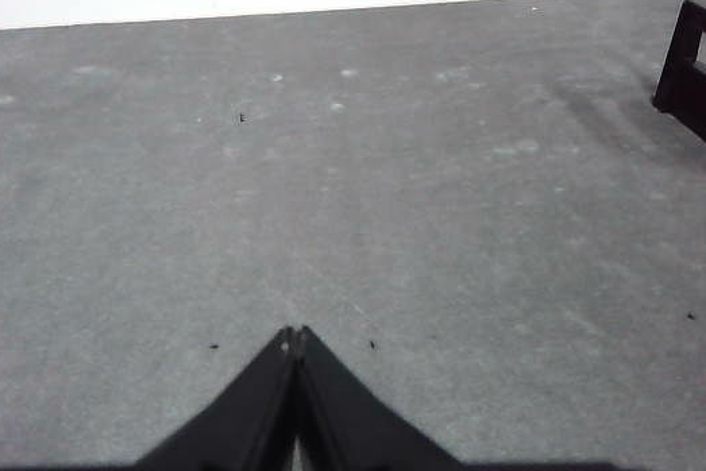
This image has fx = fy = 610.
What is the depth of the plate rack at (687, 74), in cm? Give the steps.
Real size ≈ 8.4 cm
Opposite edges: (684, 0), (684, 124)
Size in the image = 124 − 0 = 124 px
Distance from the camera = focal length × real size / size in the image = 610 × 8.4 / 124 = 41.3 cm
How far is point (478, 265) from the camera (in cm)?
32.2
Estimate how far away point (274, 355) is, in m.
0.11
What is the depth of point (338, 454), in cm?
8.1
